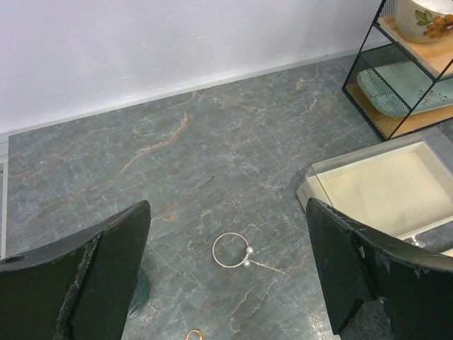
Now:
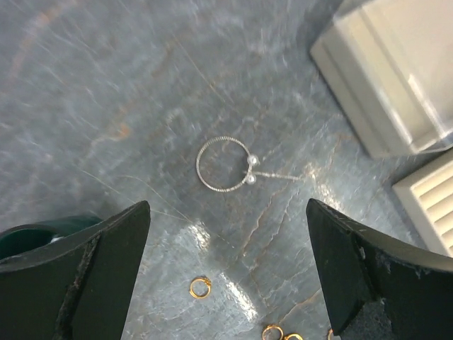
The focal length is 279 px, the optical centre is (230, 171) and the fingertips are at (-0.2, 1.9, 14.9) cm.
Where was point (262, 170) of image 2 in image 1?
[255, 260]
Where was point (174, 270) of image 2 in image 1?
[178, 320]
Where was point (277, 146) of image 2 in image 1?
[267, 246]
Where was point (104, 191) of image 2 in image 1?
[149, 251]
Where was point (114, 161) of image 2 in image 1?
[161, 233]
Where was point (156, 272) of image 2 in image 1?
[165, 318]
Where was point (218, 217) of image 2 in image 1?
[219, 286]
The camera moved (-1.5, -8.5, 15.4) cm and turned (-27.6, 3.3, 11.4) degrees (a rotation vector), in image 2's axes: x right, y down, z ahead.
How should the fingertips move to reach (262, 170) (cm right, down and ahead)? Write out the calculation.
Same point in image 1: (255, 260)
Lens distortion: small
Corrected for the turn = (255, 260) rotated by (27.6, -3.3, -11.4) degrees = (241, 118)
Shift in y = 118 - 170 = -52 px
Pixels from centre = 118 - 171 = -53 px
Depth = (focal length × move down - pixels from centre × move ahead) / shift = (279 × (-8.5) - (-53) × 15.4) / (-52) = (-2371.5 - (-816.2)) / (-52) = -1555.3 / (-52) = 29.9 cm
Right of the camera = (x - centre x) × depth / focal length = (262 - 230) × 29.9 / 279 = 3.4 cm
Down from the camera = (y - centre y) × depth / focal length = (170 - 171) × 29.9 / 279 = -0.1 cm
Offset = (right, down, depth) - fingertips = (3.4, -0.1, 29.9) - (-0.2, 1.9, 14.9) = (3.6, -2.0, 15.0) cm
If I closed now, would that point be between the fingertips? no
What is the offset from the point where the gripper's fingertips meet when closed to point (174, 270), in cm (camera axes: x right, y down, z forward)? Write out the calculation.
Same point in image 1: (178, 320)
Lens distortion: small
Corrected for the turn = (178, 320) rotated by (27.6, -3.3, -11.4) degrees = (183, 183)
Shift in y = 183 - 270 = -87 px
Pixels from centre = 183 - 171 = 12 px
Depth = (focal length × move down - pixels from centre × move ahead) / shift = (279 × (-8.5) - 12 × 15.4) / (-87) = (-2371.5 - 184.8) / (-87) = -2556.3 / (-87) = 29.4 cm
Right of the camera ≈ -5.9 cm
Down from the camera ≈ 10.6 cm
Offset = (right, down, depth) - fingertips = (-5.9, 10.6, 29.4) - (-0.2, 1.9, 14.9) = (-5.7, 8.7, 14.5) cm
If I closed now, would that point be between the fingertips? no
